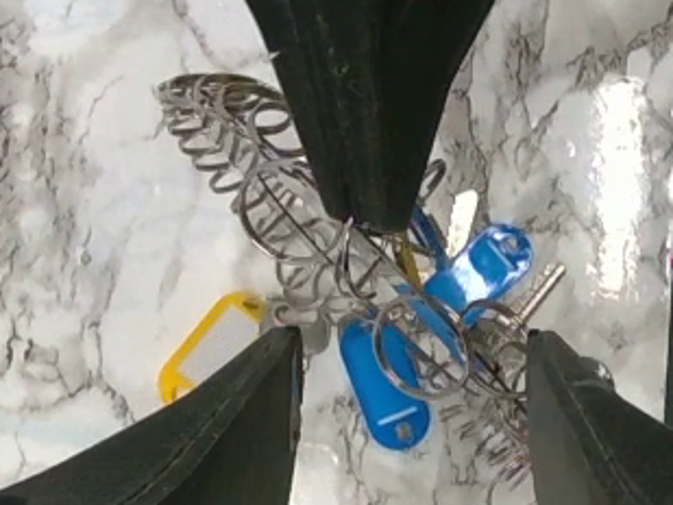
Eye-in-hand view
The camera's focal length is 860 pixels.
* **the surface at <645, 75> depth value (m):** 0.317
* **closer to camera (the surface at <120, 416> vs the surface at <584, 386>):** surface at <584, 386>
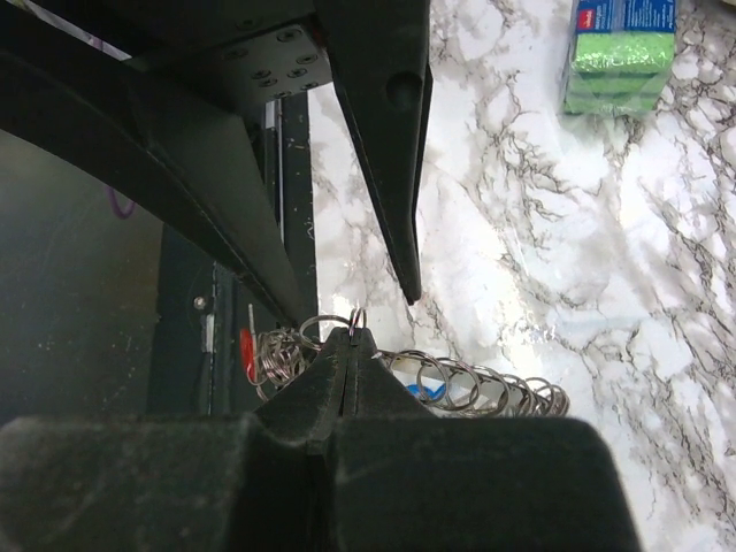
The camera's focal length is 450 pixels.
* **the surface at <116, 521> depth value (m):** 0.030
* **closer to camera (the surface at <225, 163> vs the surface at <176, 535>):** surface at <176, 535>
